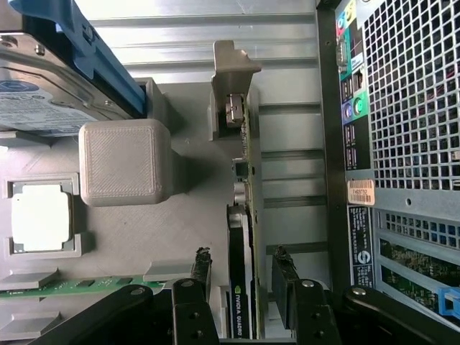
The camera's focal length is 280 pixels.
[request] narrower than 5 centimetres, the rounded grey block? (Y/N)
[reply] Y
[request] How much is the distance from the gpu at (x=240, y=222) to the rounded grey block at (x=125, y=162) in cm? No need to be exact. Don't use digits.
[reply] Eight centimetres
[request] Can you tell how far the rounded grey block is from the camera in cm? No need to be exact. Don't use digits.
[reply] Nine centimetres
